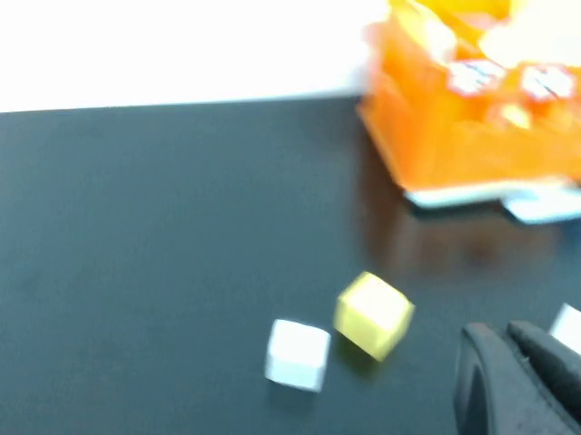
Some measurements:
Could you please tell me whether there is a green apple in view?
No, there isn't.
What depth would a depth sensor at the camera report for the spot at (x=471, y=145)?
0.48 m
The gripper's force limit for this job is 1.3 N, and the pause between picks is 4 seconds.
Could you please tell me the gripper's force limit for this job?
The gripper's force limit for this job is 1.3 N.
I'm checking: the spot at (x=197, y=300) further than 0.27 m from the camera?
yes
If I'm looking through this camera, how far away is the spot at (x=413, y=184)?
0.50 m
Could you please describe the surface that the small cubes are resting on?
A dark, flat tabletop
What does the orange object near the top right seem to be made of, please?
Plastic, it seems
